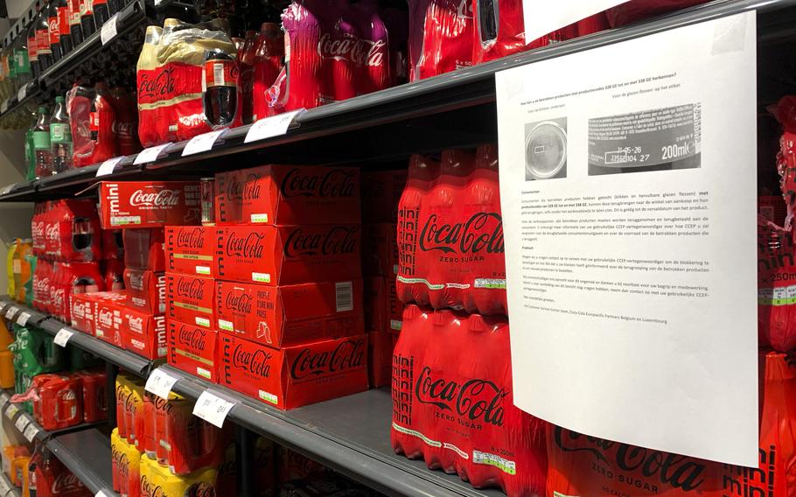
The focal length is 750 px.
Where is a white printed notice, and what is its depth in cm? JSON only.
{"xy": [635, 240], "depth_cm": 56.2}
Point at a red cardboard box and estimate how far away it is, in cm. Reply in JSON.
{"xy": [290, 311], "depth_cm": 93.5}
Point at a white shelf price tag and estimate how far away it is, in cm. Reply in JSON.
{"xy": [271, 126], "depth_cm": 86.2}
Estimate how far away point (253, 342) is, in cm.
97.6
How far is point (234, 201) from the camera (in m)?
1.02
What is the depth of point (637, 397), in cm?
57.1
